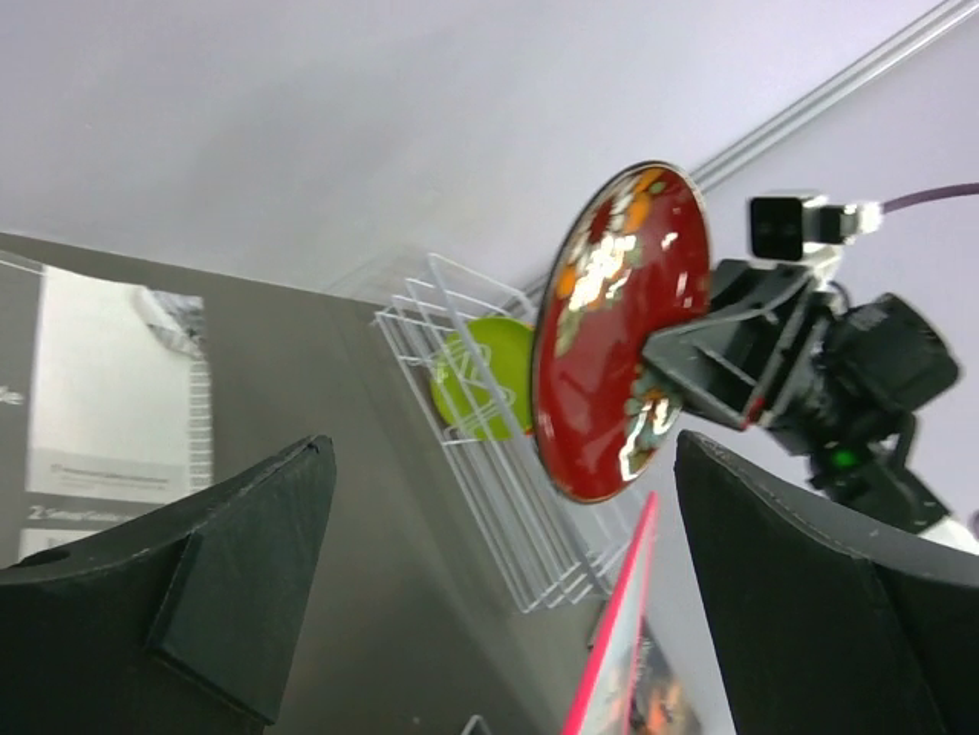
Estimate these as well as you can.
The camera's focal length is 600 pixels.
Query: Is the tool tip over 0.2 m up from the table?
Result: yes
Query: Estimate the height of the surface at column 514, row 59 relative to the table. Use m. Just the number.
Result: 0.302
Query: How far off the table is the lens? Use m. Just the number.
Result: 0.313
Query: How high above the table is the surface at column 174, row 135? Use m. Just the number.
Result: 0.108
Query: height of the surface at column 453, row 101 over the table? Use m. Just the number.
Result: 0.244
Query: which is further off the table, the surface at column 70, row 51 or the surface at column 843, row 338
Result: surface at column 843, row 338
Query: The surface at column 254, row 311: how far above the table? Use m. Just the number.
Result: 0.000
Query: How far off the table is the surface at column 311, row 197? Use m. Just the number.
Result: 0.106
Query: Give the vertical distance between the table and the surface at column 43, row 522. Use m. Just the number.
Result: 0.000
